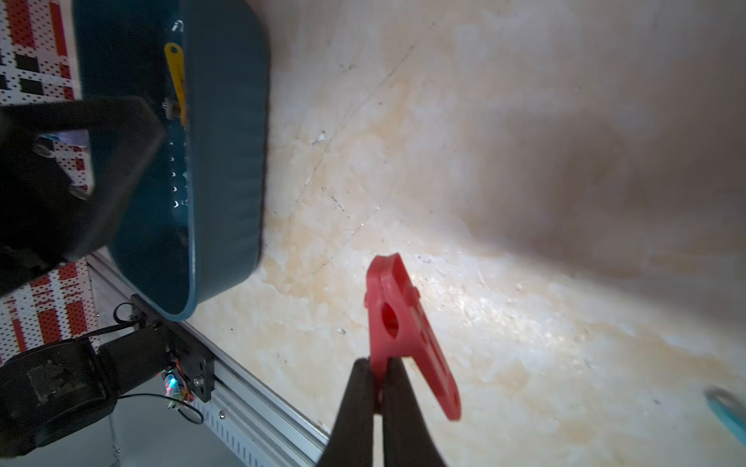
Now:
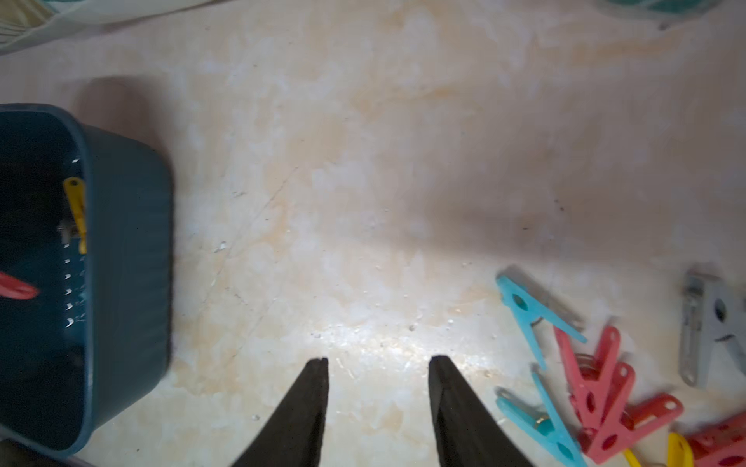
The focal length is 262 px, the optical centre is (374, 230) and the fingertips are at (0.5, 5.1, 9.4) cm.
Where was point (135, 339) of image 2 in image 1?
[231, 226]
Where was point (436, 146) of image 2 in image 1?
out of view
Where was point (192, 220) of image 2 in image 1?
[289, 103]
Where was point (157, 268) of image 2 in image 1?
[253, 154]
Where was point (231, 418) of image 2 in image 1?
[316, 325]
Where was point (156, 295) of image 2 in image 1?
[251, 184]
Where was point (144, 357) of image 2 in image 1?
[238, 246]
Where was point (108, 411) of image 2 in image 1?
[209, 289]
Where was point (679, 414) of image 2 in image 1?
out of view
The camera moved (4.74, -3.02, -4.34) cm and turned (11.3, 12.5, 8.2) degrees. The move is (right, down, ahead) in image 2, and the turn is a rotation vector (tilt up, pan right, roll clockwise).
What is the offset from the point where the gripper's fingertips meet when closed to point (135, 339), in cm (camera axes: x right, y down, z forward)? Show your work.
Same point in image 1: (231, 226)
Lens distortion: small, but non-square pixels can throw off triangulation
Estimated depth ≈ 21.0 cm
Right of the camera ≈ -19.3 cm
Down from the camera ≈ 8.2 cm
From the fingertips = (right, down, depth) − fingertips = (-19.3, 8.2, 21.0) − (0.5, 5.1, 9.4) = (-19.8, 3.1, 11.6) cm
Would closing now pinch that exact spot? no
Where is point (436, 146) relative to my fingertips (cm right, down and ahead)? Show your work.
Same point in image 1: out of view, so can't triangulate
Estimated depth ≈ 17.8 cm
Right of the camera ≈ 4.3 cm
Down from the camera ≈ -5.3 cm
From the fingertips = (right, down, depth) − fingertips = (4.3, -5.3, 17.8) − (0.5, 5.1, 9.4) = (3.8, -10.4, 8.4) cm
Would closing now pinch that exact spot? no
